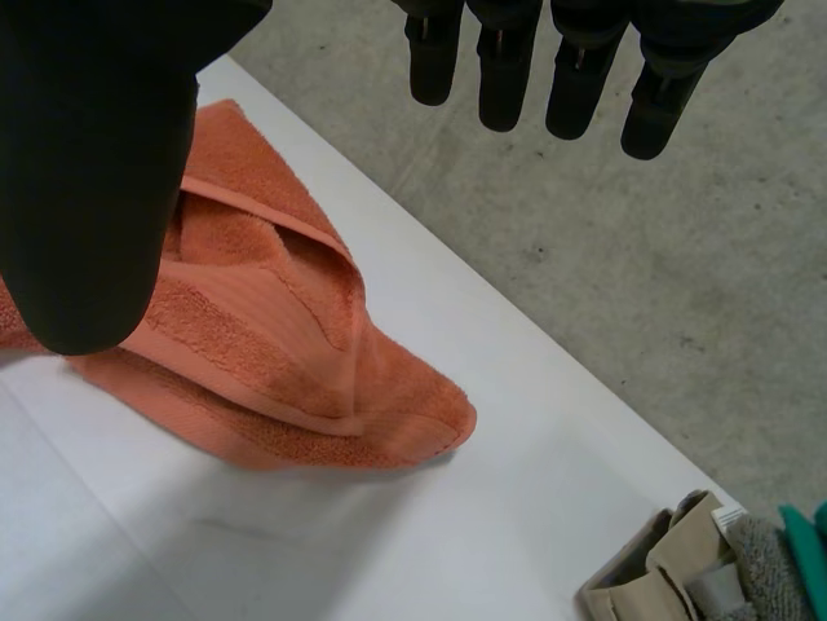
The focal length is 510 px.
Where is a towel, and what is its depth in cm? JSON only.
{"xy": [256, 356], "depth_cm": 25.7}
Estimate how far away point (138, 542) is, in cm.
20.2
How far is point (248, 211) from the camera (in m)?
0.296
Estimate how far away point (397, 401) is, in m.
0.316
